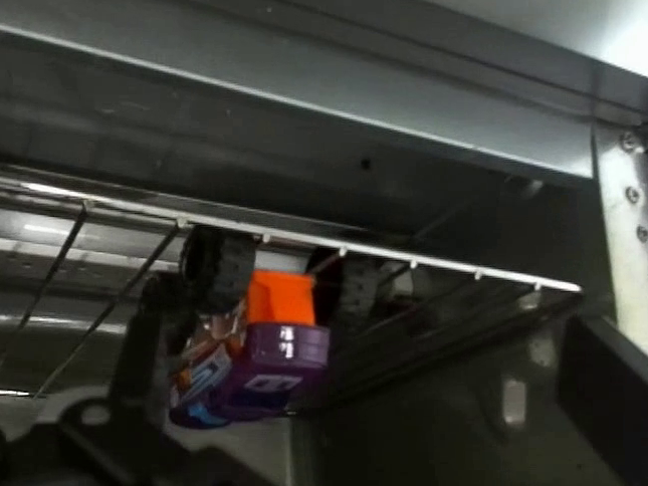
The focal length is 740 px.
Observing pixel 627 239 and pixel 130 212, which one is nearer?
pixel 130 212

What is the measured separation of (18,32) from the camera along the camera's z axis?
0.557ft

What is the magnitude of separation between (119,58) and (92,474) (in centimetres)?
11.4

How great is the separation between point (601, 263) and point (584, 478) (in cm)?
7.1

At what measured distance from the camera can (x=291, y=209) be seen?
312mm

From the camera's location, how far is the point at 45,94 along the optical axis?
23.1 centimetres

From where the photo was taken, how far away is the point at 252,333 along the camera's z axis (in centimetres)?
19.2

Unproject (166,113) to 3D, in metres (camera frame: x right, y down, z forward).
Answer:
(-0.054, -0.044, 0.247)

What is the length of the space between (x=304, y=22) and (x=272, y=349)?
91 mm

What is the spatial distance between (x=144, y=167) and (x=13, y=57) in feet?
0.235

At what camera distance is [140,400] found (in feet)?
0.393

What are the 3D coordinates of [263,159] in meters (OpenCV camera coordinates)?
(-0.023, -0.032, 0.278)

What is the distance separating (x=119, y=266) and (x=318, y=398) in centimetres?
16.1

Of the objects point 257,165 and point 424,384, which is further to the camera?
point 424,384

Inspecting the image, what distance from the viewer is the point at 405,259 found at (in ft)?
0.710

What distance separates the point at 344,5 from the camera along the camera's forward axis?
0.653ft

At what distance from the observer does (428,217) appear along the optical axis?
0.325 meters

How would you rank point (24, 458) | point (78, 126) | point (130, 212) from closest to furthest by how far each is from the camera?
point (24, 458)
point (130, 212)
point (78, 126)

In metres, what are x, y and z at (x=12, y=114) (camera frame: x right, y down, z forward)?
(-0.105, -0.043, 0.237)

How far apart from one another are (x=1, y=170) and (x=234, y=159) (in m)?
0.084

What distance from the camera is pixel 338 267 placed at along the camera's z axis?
0.215 meters

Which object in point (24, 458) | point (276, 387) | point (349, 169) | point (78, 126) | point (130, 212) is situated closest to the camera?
point (24, 458)
